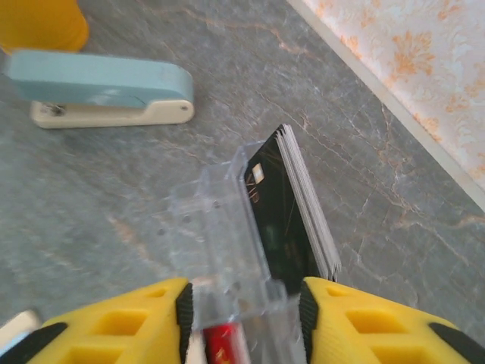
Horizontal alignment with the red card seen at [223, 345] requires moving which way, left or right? Relative to the end effector, the red card seen at [223, 345] falls on the left.
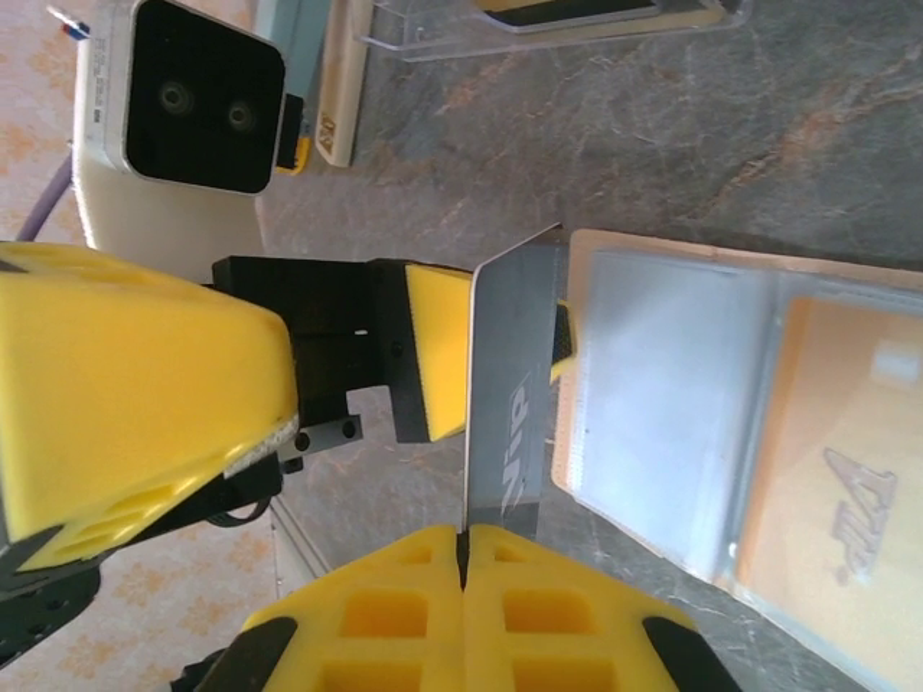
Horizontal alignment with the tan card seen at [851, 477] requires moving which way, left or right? Relative to the end effector, the tan card seen at [851, 477] falls on the right.
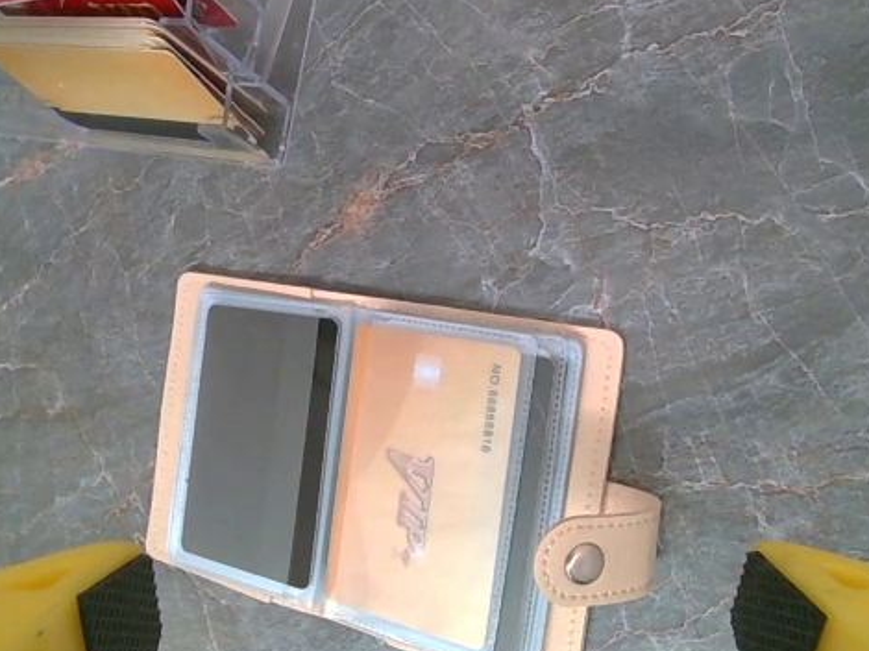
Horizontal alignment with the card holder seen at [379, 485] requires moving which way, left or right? Relative to the end effector, the card holder seen at [379, 485] falls on the left.
